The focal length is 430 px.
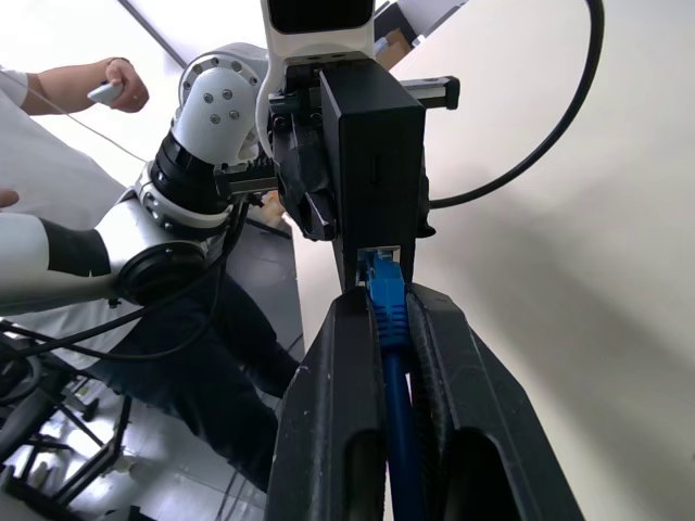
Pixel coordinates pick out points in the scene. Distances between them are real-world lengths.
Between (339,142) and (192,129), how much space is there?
188 mm

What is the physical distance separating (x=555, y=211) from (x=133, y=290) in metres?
0.27

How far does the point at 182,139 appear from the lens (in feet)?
0.86

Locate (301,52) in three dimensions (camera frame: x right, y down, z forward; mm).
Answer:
(-15, -76, 157)

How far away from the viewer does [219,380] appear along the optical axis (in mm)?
795

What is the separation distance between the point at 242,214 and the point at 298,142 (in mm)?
184

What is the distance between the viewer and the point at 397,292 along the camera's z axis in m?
0.09

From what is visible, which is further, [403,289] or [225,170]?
[225,170]

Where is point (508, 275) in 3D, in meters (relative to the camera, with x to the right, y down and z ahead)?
(0.105, 0.010, 0.271)

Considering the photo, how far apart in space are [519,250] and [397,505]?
0.24 m

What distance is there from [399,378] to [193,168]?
235mm

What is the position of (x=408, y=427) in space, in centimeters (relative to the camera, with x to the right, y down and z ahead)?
(1.1, 2.8, 7.3)

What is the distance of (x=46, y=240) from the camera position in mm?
249

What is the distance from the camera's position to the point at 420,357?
0.236 ft

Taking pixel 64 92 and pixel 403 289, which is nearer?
pixel 403 289

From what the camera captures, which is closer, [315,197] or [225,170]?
[315,197]

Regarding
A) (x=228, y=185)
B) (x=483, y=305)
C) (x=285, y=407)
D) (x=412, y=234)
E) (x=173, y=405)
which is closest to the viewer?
(x=285, y=407)

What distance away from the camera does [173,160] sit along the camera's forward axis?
0.27m

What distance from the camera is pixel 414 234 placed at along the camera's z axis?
116 mm

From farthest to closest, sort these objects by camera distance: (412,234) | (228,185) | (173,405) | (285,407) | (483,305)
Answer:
(173,405) > (483,305) > (228,185) > (412,234) > (285,407)

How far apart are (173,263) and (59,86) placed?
84.5cm

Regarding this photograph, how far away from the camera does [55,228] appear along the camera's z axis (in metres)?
0.26

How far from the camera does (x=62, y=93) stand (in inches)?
34.72
